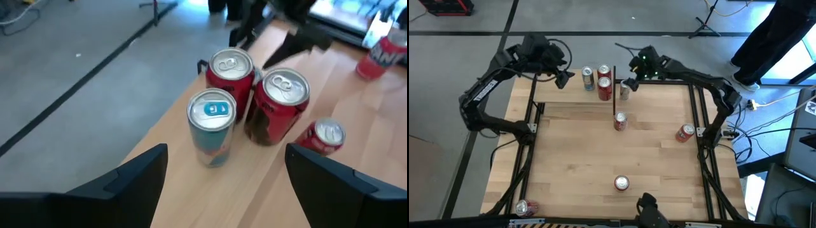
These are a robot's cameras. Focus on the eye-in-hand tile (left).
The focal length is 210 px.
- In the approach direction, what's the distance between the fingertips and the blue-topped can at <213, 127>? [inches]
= 3.6
